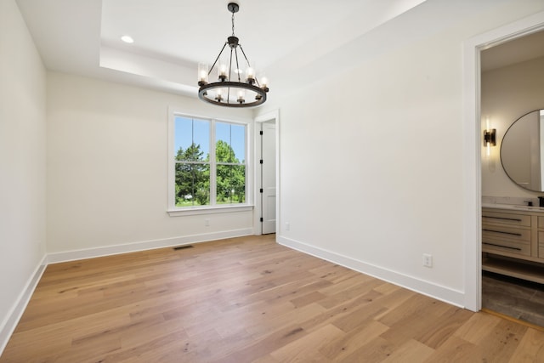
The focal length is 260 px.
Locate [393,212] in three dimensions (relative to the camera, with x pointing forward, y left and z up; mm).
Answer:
(2889, -1382, -356)

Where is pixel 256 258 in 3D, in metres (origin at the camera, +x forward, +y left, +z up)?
(3.77, 0.23, -1.14)

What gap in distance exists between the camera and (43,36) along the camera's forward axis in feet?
8.75

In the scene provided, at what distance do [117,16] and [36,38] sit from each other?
88cm

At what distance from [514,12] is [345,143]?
1.88 metres

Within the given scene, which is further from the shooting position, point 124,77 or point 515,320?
point 124,77

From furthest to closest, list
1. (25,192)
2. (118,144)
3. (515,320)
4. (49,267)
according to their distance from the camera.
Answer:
(118,144)
(49,267)
(25,192)
(515,320)

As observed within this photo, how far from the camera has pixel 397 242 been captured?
285 cm

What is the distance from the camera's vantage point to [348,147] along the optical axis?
3.40 m

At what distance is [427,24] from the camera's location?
7.85 feet

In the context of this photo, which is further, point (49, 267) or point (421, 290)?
point (49, 267)

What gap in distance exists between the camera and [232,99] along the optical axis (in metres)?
4.64

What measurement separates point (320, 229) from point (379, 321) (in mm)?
1777

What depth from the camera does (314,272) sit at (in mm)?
3209

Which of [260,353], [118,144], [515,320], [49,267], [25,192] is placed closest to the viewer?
[260,353]

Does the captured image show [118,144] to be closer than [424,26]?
No

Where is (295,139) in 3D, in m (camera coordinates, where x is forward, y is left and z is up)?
(4.27, -0.39, 0.70)

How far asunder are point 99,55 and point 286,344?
3.75 meters

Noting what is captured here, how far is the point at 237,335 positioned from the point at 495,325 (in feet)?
6.71

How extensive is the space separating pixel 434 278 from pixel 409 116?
1.67 m

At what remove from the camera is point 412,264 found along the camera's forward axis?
2713 millimetres

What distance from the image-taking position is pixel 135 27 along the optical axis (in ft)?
9.66

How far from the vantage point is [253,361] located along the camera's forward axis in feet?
5.41
